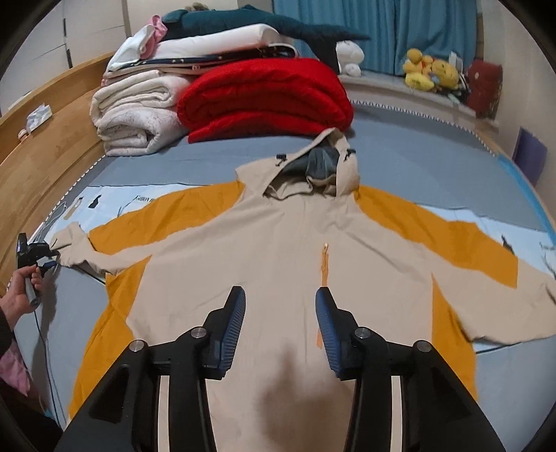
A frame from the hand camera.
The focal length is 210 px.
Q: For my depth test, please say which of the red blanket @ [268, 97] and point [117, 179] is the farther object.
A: point [117, 179]
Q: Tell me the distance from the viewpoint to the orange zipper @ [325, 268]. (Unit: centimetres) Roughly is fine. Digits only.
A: 31
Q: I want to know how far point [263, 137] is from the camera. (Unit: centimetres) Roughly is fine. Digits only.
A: 64
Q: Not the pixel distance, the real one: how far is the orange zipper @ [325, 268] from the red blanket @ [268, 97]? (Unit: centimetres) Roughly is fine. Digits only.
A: 51
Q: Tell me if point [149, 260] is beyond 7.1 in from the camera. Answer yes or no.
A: Yes.
